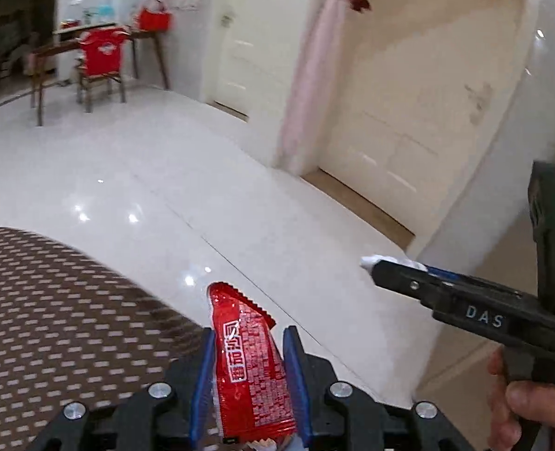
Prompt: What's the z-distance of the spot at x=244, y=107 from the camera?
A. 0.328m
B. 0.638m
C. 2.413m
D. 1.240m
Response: C. 2.413m

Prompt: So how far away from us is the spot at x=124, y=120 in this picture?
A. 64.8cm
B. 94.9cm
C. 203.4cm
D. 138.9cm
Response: C. 203.4cm

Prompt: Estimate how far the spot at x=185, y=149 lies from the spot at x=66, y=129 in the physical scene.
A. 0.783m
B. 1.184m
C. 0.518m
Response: B. 1.184m

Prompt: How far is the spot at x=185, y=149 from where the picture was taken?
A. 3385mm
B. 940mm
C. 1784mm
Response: C. 1784mm

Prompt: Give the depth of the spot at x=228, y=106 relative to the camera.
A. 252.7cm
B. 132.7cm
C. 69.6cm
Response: A. 252.7cm

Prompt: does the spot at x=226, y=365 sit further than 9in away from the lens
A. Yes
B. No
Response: B. No

